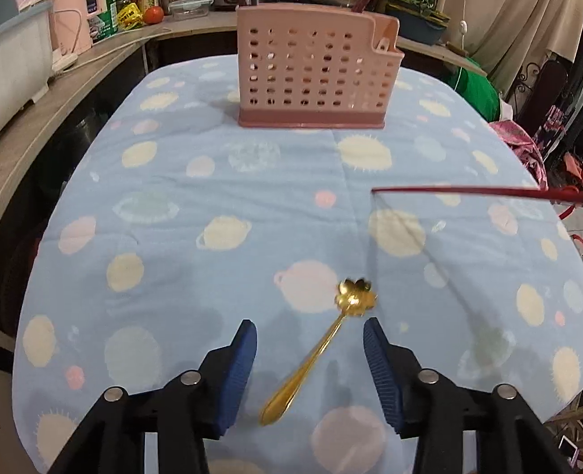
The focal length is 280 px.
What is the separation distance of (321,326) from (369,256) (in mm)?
71

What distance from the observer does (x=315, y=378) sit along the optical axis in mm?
157

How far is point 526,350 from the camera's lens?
0.533ft

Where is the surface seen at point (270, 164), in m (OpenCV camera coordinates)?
(-0.022, -0.073, 0.268)

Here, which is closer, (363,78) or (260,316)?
(260,316)

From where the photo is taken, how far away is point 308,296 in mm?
191

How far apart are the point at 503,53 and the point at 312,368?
165.7cm

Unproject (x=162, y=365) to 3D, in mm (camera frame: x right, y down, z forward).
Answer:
(-87, 84, 154)

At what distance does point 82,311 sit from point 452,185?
38.5 cm

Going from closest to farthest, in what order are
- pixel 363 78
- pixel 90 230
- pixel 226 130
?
pixel 90 230 → pixel 363 78 → pixel 226 130

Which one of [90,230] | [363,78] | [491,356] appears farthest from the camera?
[363,78]

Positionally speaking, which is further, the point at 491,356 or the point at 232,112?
the point at 232,112

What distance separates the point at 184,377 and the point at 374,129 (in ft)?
1.090

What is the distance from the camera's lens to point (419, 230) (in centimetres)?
23.1

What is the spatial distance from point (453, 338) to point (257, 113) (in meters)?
0.300

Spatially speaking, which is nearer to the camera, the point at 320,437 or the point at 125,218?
the point at 320,437

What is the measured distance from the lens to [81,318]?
16.4 centimetres

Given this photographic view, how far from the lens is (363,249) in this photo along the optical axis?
21.6cm

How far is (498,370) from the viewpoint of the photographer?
6.12 inches

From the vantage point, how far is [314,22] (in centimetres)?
20.8

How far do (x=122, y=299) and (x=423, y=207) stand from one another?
11.00 inches

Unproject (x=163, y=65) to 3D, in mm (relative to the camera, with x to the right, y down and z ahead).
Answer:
(-433, -571, 712)

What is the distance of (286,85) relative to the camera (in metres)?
0.268
